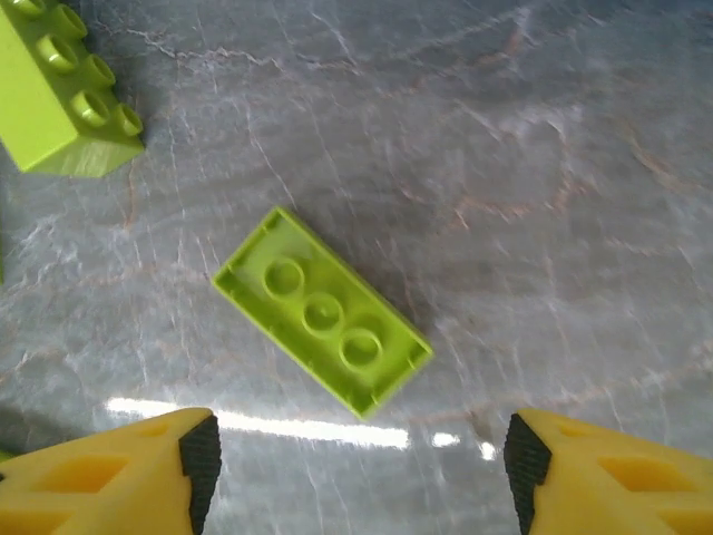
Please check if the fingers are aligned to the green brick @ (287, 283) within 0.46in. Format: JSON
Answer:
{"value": false}
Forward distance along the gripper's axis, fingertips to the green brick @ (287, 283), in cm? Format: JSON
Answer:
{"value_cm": 5.2}
